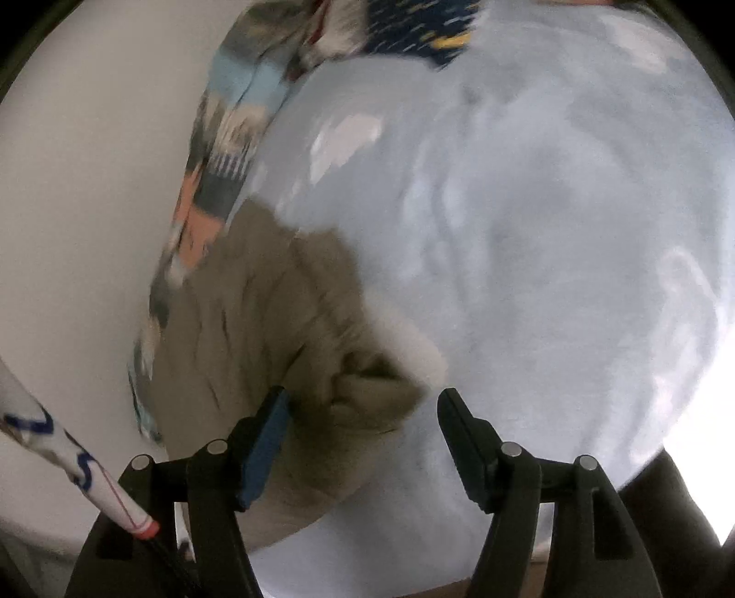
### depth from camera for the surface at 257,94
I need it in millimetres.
That's 490mm.

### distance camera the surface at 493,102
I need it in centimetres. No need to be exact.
Around 18cm.

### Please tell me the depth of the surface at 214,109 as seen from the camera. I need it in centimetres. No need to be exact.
53cm.

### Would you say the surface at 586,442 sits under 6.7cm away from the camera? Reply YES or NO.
NO

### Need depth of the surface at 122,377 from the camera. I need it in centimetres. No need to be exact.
That's 105cm.

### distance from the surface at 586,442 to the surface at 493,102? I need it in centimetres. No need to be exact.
They're about 27cm apart.

